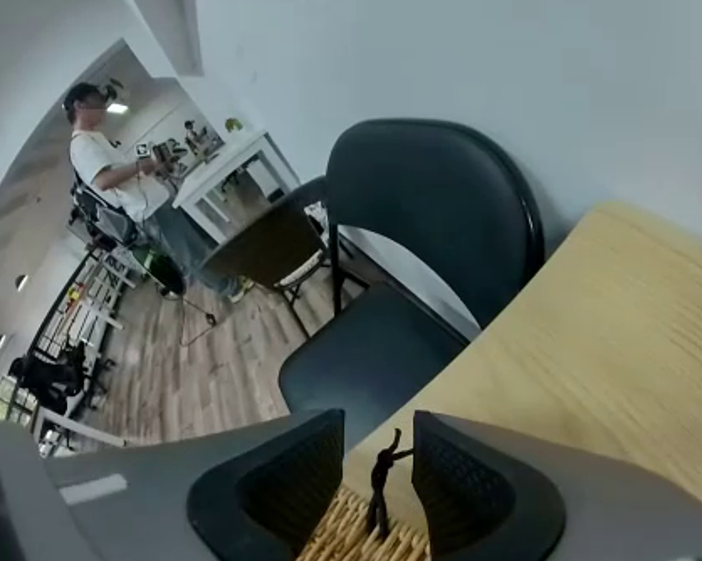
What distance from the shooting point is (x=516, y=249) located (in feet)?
0.598

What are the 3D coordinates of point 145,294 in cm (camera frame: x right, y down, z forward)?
(-279.8, 17.4, 296.6)

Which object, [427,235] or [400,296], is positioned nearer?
[427,235]

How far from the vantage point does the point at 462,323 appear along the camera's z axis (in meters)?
0.740

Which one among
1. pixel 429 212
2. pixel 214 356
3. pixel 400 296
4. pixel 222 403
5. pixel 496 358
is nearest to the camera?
pixel 496 358

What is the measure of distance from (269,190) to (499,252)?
8.467ft

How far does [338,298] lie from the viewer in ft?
2.159

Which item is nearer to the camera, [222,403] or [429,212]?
[429,212]

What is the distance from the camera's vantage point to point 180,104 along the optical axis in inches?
178.15

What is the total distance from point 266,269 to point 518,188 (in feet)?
2.389

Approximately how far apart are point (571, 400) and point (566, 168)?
181mm

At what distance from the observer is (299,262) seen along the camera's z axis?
32.73 inches

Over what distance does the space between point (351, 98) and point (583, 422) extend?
1.554ft

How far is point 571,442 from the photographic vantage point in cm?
8.3

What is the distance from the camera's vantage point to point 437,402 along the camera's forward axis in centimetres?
13.3

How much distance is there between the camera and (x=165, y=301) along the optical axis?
241.6 cm

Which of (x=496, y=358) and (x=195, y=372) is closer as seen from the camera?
(x=496, y=358)

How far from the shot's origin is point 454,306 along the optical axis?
694mm

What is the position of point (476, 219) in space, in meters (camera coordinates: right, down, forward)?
(0.117, -0.059, 0.217)

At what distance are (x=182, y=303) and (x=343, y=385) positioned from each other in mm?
2261

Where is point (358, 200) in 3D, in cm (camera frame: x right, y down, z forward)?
(1.2, -13.6, 42.0)

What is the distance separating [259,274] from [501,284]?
2.334 feet

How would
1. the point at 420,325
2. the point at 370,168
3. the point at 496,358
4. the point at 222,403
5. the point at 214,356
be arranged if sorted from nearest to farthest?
1. the point at 496,358
2. the point at 370,168
3. the point at 420,325
4. the point at 222,403
5. the point at 214,356
